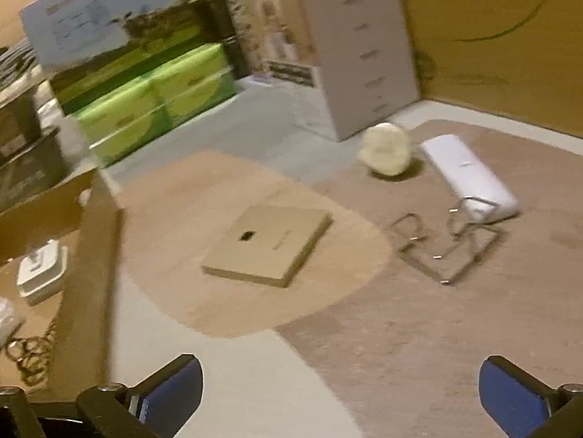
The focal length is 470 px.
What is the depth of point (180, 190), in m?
0.530
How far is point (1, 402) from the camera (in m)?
0.070
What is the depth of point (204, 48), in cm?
71.1
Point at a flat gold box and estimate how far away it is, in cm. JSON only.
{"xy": [267, 244], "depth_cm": 39.0}
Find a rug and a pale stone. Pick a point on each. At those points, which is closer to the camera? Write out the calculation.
Rug: at (563, 292), depth: about 28.8 cm
Pale stone: at (385, 150), depth: about 43.0 cm
Comparison: 28.8 < 43.0
Closer: rug
